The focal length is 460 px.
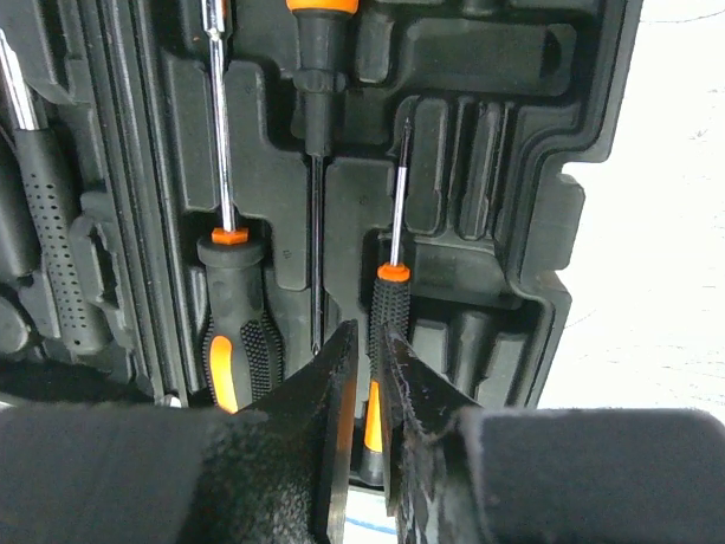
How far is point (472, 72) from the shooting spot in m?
0.15

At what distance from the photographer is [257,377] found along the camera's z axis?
0.630ft

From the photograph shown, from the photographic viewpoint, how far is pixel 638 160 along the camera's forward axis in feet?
0.50

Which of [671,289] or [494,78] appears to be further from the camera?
[671,289]

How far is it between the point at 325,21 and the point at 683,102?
0.371 feet

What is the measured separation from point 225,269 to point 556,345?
4.76 inches

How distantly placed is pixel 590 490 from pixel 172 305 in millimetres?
181

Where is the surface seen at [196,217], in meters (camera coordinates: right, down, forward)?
(-0.064, -0.021, 0.179)

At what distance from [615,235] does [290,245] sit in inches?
4.61

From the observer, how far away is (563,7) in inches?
4.71

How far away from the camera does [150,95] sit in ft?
0.51

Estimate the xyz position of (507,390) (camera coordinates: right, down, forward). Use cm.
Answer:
(5.4, 4.4, 17.1)

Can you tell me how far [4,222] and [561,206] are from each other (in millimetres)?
218

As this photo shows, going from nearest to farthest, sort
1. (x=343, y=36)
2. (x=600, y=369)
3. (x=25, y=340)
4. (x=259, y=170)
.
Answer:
(x=343, y=36) → (x=259, y=170) → (x=600, y=369) → (x=25, y=340)

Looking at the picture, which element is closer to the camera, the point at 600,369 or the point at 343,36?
the point at 343,36

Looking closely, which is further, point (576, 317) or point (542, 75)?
point (576, 317)

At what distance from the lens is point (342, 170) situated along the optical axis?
153mm

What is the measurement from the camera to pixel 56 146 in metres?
0.19

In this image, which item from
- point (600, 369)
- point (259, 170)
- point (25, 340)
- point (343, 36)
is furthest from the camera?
point (25, 340)

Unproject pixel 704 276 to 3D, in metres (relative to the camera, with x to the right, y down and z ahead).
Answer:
(0.122, 0.001, 0.161)

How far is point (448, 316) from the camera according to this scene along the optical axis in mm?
173

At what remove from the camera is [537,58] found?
139 millimetres

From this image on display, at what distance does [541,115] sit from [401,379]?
0.287ft
